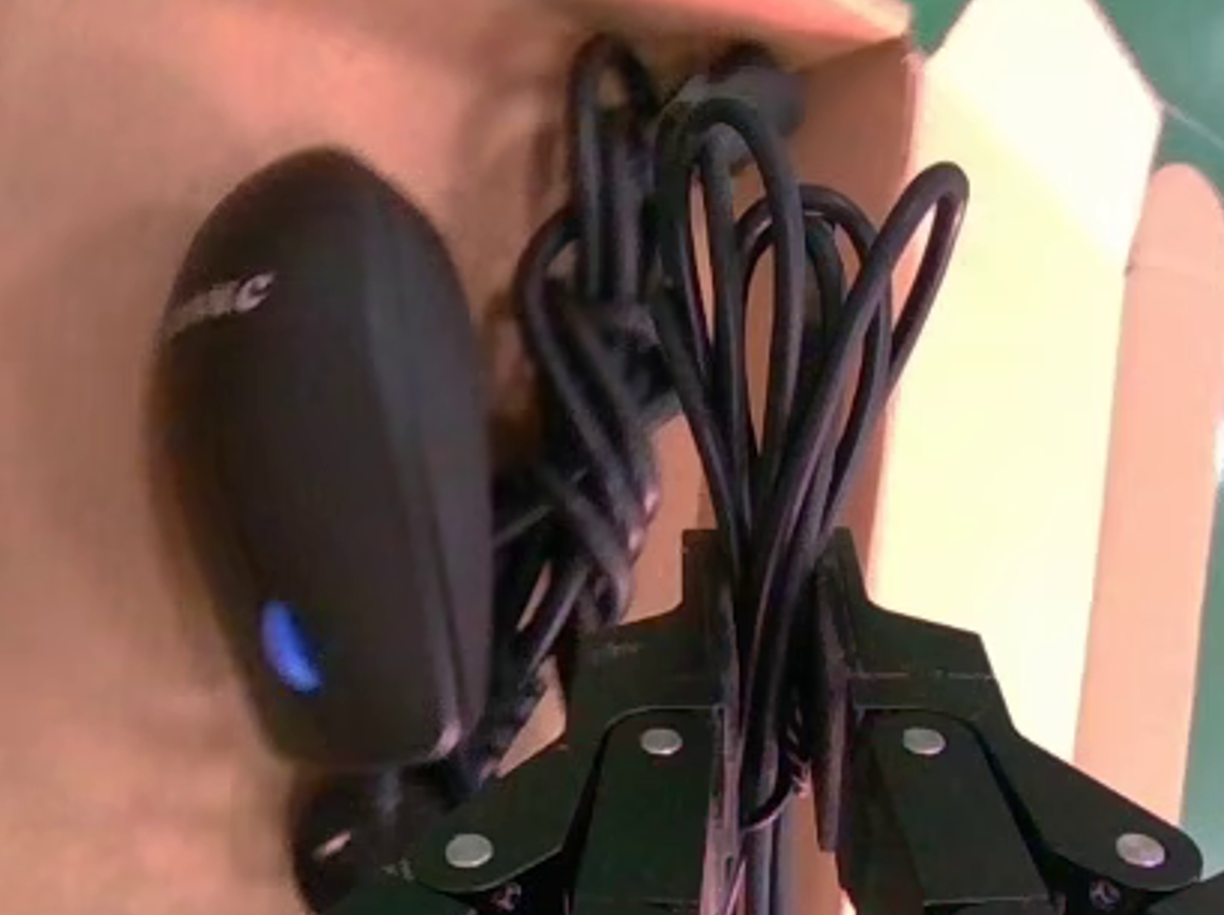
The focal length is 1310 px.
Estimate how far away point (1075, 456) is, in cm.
39.2
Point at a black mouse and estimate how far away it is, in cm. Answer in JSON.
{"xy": [318, 360], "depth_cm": 20.4}
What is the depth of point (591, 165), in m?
0.267
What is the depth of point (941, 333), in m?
0.299
